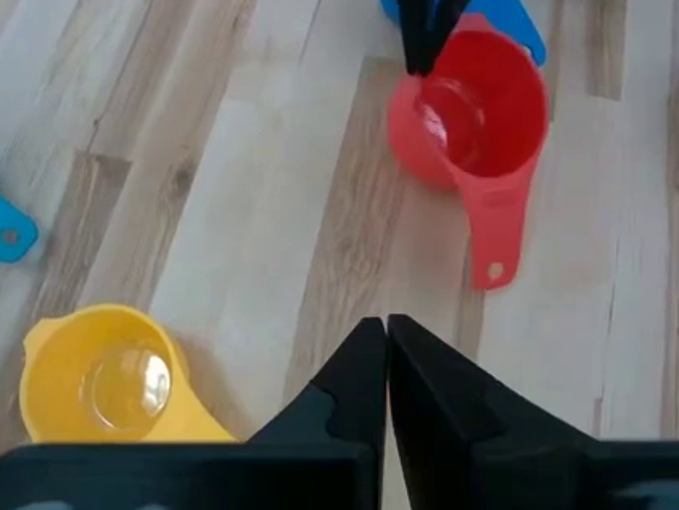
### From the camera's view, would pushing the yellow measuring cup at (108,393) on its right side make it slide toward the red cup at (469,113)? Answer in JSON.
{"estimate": "no"}

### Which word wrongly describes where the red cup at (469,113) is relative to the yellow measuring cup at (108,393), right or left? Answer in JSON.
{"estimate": "left"}

